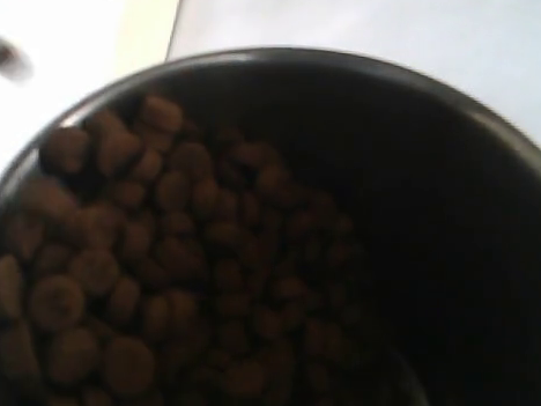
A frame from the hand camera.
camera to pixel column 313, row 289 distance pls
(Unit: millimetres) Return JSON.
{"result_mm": 109}
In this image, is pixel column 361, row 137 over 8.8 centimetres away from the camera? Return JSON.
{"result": true}
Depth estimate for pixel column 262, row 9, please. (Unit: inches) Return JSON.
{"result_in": 22.3}
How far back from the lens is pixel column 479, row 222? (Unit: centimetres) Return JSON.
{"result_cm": 10.3}
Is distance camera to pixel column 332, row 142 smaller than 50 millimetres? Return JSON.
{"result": false}
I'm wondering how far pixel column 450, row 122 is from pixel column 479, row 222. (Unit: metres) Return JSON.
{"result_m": 0.019}
